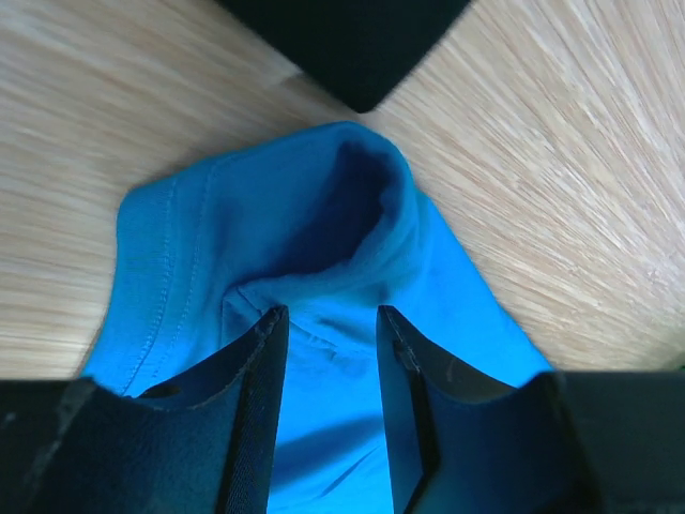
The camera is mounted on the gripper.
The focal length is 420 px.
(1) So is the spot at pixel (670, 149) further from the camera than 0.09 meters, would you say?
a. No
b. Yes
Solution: b
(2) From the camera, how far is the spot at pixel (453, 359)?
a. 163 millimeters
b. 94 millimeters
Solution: b
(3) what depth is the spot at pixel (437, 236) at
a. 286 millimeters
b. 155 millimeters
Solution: b
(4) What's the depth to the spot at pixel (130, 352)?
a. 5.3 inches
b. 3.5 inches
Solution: a
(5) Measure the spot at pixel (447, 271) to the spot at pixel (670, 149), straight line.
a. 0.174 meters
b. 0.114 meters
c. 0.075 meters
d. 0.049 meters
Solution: b
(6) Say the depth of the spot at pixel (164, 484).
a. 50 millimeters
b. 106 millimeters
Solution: a
